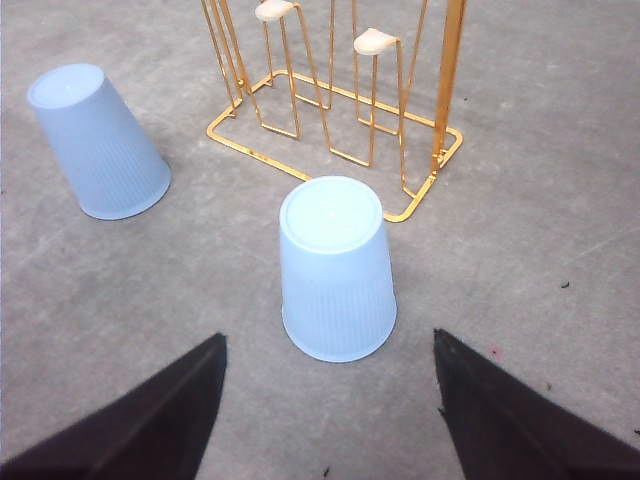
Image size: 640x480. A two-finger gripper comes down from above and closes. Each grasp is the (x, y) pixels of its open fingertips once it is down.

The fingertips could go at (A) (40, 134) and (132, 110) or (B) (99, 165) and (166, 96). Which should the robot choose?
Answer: A

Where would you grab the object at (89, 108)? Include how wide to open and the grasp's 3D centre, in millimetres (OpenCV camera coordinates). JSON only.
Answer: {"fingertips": [[34, 146], [139, 101]], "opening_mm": 84, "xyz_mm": [-187, -90, 355]}

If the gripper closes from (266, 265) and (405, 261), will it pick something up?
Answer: Yes

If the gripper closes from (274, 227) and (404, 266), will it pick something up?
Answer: Yes

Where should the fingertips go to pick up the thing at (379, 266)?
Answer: [[265, 265], [405, 252]]

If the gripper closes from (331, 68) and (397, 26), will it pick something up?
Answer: No

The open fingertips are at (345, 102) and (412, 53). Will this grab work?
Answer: Yes

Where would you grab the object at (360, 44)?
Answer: [[363, 63], [406, 86]]

